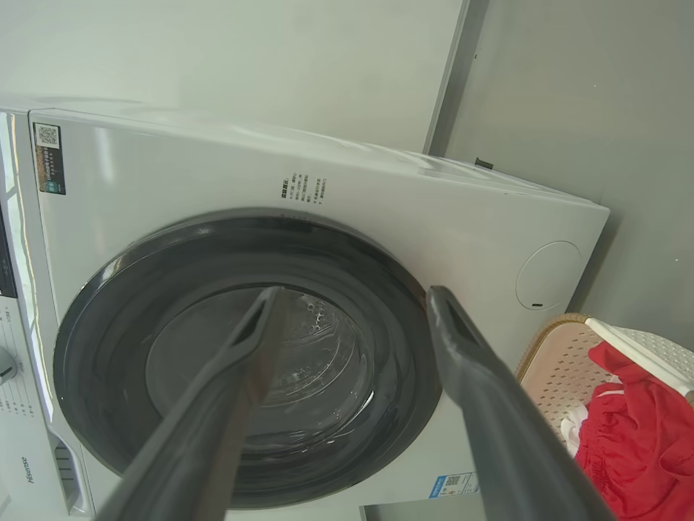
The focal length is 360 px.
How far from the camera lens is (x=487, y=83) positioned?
3.050 ft

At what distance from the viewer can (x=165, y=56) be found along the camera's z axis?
2.958ft

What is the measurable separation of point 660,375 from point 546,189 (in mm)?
342

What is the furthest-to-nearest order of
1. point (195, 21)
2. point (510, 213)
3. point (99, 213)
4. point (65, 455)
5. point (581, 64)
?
point (195, 21) > point (581, 64) > point (65, 455) > point (510, 213) > point (99, 213)

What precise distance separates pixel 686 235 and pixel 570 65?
0.407 m

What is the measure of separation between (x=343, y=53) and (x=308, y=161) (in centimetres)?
67.3

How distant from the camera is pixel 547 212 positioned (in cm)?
45.2

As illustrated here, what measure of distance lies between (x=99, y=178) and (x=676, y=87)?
0.699m

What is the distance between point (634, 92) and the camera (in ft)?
1.665

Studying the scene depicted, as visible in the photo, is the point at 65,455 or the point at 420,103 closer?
the point at 65,455

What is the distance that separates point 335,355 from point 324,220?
0.713 ft

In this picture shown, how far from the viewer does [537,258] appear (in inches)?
18.64

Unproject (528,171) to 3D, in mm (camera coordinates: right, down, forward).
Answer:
(371, -182, 723)

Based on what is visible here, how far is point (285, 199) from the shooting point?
40.6 centimetres

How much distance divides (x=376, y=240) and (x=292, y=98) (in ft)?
2.231

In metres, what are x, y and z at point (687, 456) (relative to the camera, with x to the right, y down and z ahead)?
(0.330, 0.189, 0.300)

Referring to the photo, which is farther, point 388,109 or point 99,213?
point 388,109

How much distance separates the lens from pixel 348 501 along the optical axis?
608 millimetres

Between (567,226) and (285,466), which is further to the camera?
(285,466)

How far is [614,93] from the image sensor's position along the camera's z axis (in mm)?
542

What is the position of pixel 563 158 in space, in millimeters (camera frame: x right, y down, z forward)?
(390, -185, 631)

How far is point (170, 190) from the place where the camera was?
388 millimetres

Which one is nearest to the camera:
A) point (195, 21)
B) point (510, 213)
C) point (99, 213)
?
point (99, 213)
